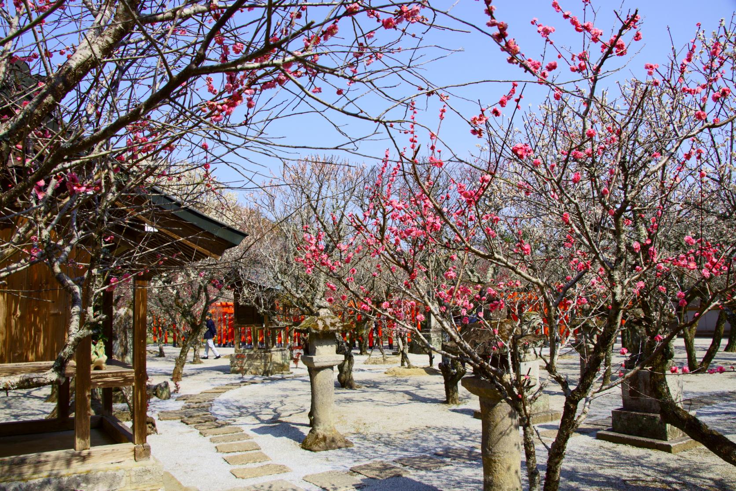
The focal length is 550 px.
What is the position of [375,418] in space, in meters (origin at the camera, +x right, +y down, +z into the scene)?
(0.15, 3.29, 10.44)

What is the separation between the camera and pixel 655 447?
7531 mm

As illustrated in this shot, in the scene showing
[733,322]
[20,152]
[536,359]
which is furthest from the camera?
[733,322]

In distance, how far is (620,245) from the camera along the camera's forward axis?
145 inches

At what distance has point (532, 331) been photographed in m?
7.00

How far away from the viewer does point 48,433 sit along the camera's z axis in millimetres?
6027

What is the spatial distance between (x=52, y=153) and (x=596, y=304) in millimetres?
6268

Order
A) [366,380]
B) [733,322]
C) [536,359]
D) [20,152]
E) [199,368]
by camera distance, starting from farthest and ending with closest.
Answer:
[199,368]
[366,380]
[733,322]
[536,359]
[20,152]

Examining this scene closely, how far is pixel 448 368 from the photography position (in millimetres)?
11297

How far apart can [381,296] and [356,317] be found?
816mm

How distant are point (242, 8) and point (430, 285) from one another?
300 centimetres

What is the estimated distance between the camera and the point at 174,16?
2.75 meters

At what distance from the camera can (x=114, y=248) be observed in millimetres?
6086

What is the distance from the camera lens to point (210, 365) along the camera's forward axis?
2058 cm

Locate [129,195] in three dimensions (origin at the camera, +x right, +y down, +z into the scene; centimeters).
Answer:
(-166, -35, 382)

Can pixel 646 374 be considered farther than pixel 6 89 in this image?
Yes

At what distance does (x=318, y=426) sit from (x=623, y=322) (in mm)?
4998

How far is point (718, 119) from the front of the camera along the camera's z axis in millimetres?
5160

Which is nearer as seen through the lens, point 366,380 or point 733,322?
point 733,322

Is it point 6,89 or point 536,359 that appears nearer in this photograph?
point 6,89

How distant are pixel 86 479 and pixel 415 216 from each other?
402 cm

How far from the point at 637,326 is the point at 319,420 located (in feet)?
15.7

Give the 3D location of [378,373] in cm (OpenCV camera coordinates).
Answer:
(34, 397, 1697)
